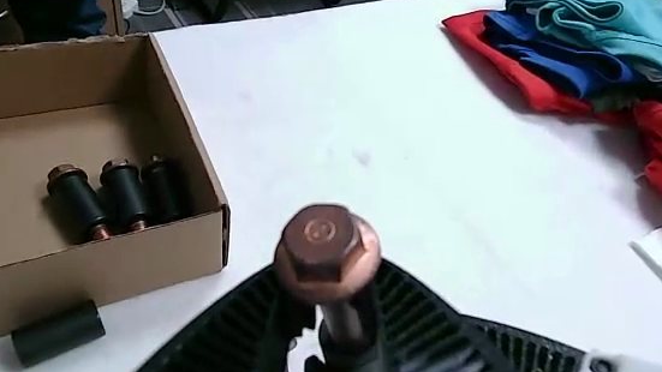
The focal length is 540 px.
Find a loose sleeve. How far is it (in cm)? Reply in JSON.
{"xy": [58, 334], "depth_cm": 25.1}
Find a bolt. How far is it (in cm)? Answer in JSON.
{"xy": [327, 246], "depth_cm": 10.6}
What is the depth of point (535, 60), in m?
0.45
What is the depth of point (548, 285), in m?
0.33
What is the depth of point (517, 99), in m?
0.47
